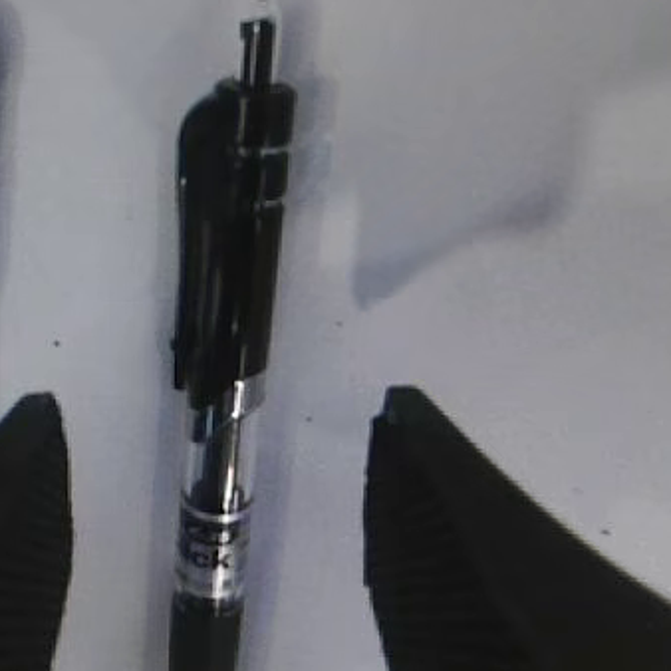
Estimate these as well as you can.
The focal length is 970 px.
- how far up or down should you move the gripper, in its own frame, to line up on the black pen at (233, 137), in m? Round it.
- The up/down offset of the black pen at (233, 137) from the tool axis, in the gripper's own frame, is 0.03m up.
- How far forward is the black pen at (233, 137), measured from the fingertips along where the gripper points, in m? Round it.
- Only counting the approach direction, the black pen at (233, 137) is forward of the fingertip plane by 0.03m.
